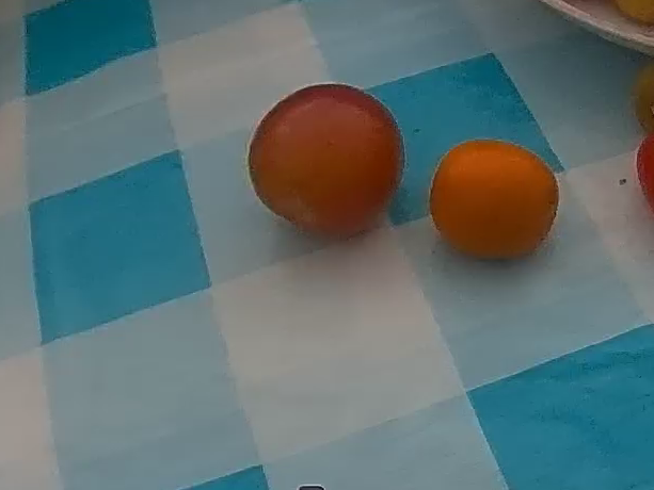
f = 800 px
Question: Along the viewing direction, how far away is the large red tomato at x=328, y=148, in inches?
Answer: 8.2 inches.

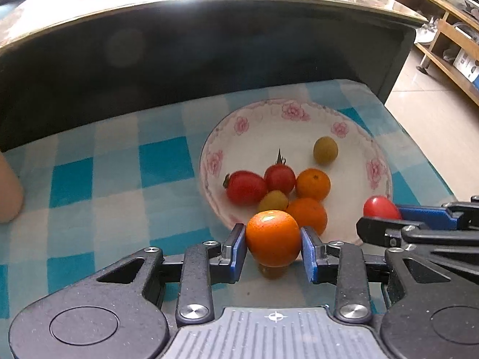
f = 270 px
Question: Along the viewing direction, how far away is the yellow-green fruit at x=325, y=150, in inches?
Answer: 10.8 inches.

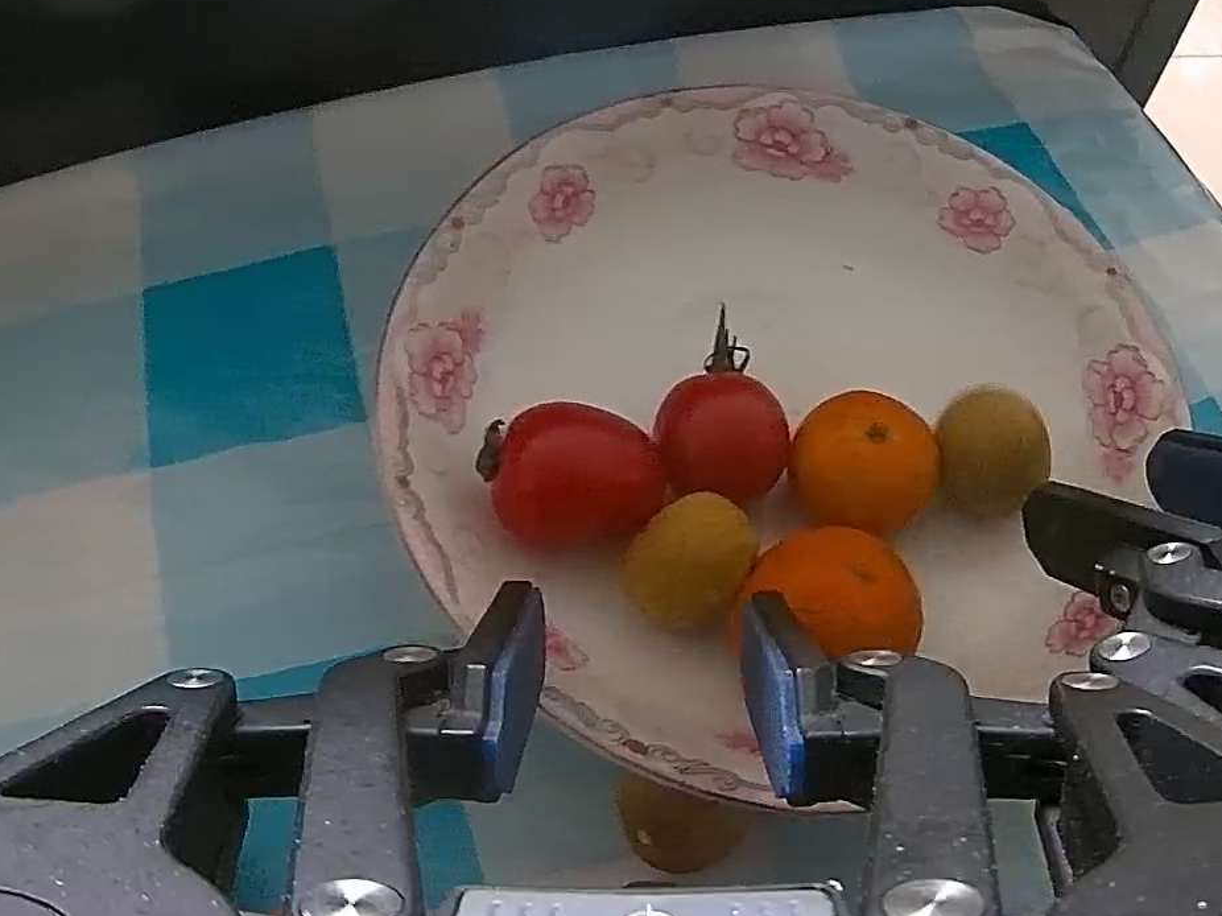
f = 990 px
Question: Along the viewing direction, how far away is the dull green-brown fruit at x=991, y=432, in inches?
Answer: 8.2 inches.

